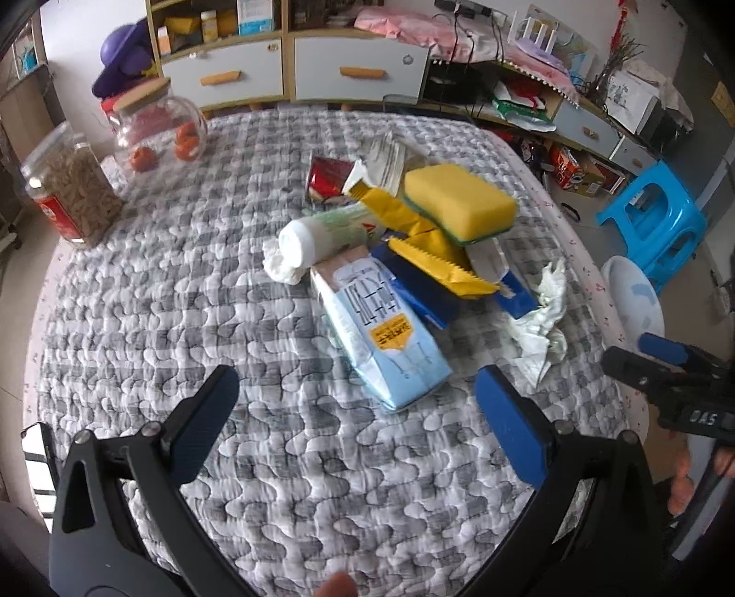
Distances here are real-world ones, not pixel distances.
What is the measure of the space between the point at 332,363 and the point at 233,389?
0.370 ft

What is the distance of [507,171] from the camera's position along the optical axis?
1.191 ft

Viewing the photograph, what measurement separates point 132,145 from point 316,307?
0.349 meters

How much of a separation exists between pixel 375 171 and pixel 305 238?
99 mm

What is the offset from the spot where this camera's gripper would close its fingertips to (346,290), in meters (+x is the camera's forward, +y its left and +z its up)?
(0.068, 0.007, 0.034)

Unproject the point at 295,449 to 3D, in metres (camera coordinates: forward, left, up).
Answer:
(0.168, 0.041, -0.110)

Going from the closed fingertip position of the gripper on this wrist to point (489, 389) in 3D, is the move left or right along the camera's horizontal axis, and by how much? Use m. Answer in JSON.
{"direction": "right", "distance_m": 0.052}

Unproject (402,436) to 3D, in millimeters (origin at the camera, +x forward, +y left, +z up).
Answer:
(181, -33, -106)

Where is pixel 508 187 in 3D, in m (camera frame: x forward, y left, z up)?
(0.342, -0.217, 0.144)

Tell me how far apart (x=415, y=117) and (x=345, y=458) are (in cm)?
48.7

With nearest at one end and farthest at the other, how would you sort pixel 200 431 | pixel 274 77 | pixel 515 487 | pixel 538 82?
pixel 200 431 < pixel 515 487 < pixel 274 77 < pixel 538 82

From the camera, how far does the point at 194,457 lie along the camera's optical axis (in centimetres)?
6.5

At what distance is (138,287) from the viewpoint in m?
0.216

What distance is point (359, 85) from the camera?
0.644 m

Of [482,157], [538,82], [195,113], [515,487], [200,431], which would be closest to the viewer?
[200,431]

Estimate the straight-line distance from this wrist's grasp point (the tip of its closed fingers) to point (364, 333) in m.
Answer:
0.058

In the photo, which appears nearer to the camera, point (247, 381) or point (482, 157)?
point (247, 381)

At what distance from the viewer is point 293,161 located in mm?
317

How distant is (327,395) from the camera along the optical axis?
0.192 metres

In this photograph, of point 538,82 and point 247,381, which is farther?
point 538,82

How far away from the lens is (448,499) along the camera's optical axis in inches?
6.10

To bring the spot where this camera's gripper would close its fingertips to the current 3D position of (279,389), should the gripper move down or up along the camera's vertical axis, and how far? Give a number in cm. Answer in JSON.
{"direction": "down", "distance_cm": 3.6}

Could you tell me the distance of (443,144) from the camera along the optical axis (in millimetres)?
375

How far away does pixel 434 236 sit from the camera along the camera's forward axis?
0.201 m

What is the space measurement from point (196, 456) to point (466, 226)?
0.199 metres

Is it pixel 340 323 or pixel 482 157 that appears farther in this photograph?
pixel 482 157

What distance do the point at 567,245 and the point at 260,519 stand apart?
0.452 m
